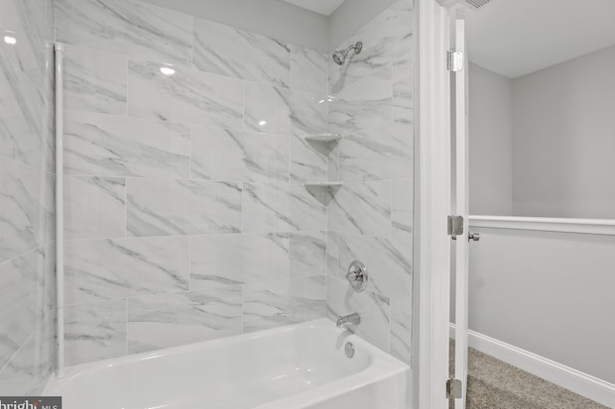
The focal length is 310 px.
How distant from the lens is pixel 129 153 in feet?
5.36

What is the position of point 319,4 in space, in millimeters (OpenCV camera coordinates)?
(83, -1328, 2081)

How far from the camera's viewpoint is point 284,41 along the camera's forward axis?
2.06 m

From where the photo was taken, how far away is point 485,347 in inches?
102

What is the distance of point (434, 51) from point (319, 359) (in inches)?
72.1

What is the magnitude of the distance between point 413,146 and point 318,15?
1299 millimetres

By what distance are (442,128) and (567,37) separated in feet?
7.96

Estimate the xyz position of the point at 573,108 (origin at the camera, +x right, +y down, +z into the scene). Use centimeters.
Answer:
(268, -97, 312)

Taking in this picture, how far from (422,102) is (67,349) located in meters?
2.07

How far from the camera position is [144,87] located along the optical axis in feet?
5.47

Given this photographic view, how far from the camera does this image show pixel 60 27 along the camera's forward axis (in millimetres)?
1507

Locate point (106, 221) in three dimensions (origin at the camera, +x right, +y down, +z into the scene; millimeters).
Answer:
(-1012, 86, 1583)

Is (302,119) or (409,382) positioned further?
(302,119)

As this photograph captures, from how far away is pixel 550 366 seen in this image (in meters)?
2.19

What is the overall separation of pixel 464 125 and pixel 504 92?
2.58m

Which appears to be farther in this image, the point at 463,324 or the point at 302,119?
the point at 302,119

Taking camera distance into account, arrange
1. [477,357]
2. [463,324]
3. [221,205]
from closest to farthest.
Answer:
[463,324] < [221,205] < [477,357]

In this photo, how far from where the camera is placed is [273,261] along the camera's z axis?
6.60 ft

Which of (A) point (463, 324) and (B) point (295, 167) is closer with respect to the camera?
(A) point (463, 324)

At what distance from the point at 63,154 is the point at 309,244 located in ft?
4.71

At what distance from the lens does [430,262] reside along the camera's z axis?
4.77 ft

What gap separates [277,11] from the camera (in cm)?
204

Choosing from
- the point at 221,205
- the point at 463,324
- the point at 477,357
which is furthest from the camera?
the point at 477,357
